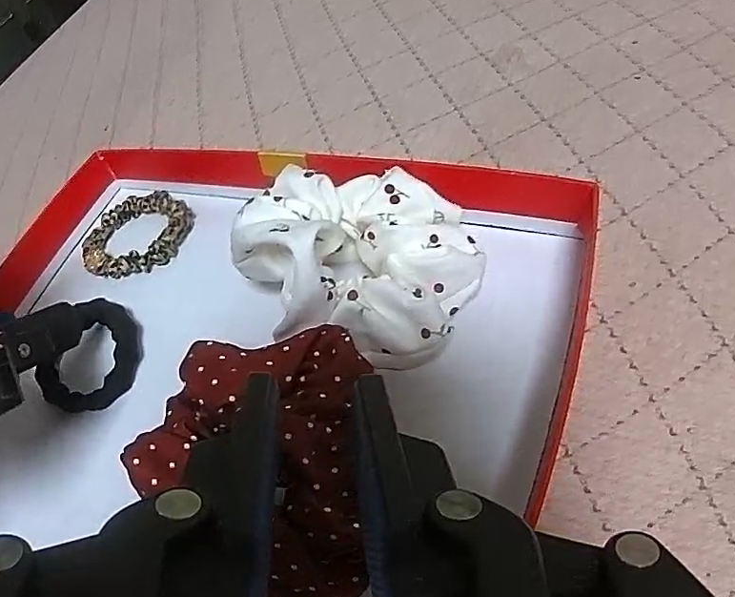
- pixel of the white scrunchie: (368, 255)
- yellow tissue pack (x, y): Not in the image
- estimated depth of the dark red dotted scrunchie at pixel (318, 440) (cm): 16
